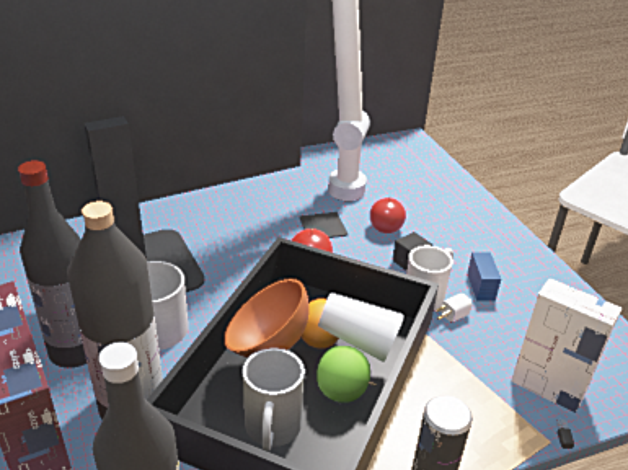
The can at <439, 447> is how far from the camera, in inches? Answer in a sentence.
The camera sees the can at <439, 447> at a depth of 29.5 in.
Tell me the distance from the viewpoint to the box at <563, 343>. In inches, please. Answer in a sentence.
The estimated depth of the box at <563, 343> from the camera is 35.1 in.
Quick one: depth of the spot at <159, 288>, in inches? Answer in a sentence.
The spot at <159, 288> appears at a camera distance of 40.8 in.
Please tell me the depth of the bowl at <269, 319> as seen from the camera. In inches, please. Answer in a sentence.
The z-distance from the camera to the bowl at <269, 319> is 37.9 in.
